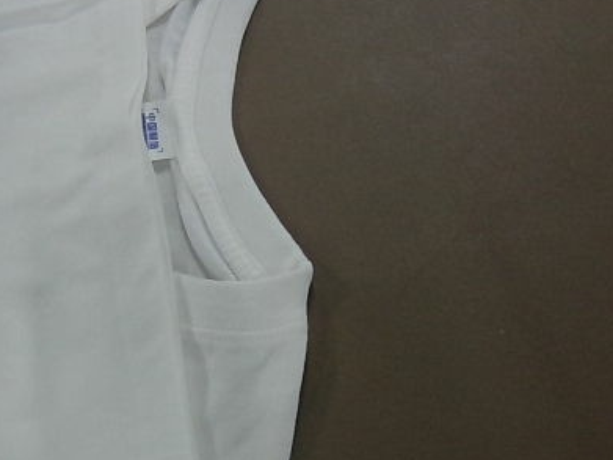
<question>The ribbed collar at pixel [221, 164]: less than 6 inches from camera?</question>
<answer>No.</answer>
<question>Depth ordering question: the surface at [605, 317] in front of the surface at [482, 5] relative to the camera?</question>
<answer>Yes.</answer>
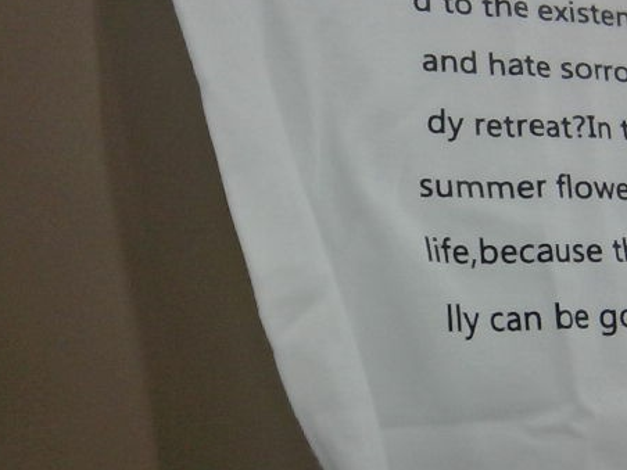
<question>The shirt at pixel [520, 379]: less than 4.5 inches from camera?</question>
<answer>No.</answer>
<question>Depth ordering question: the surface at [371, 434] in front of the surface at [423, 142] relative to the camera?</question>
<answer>Yes.</answer>
